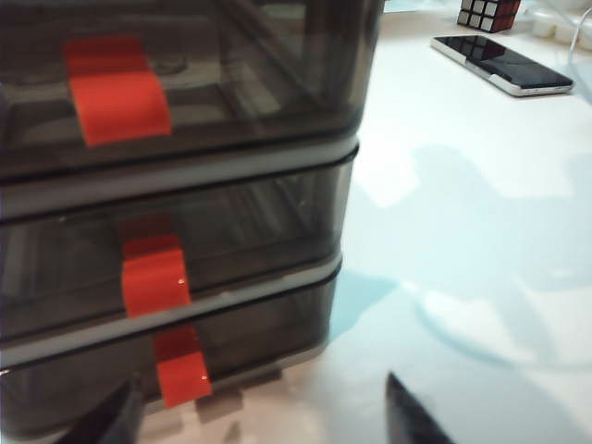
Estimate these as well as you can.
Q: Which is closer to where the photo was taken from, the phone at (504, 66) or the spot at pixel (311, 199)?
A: the spot at pixel (311, 199)
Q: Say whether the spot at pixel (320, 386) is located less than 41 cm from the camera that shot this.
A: yes
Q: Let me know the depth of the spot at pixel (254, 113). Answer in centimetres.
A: 10.3 cm
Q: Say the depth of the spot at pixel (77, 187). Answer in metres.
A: 0.096 m
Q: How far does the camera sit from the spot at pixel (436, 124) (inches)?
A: 15.0 in
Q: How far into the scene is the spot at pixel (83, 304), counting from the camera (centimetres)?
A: 11.9 cm
